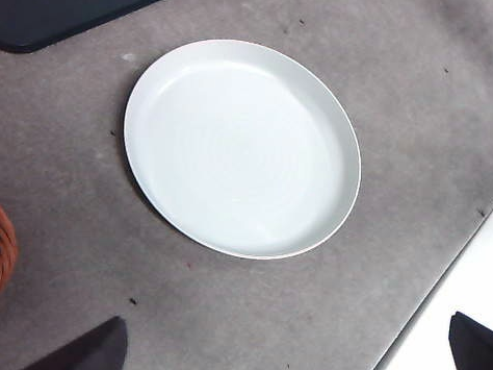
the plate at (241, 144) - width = 0.186 m.
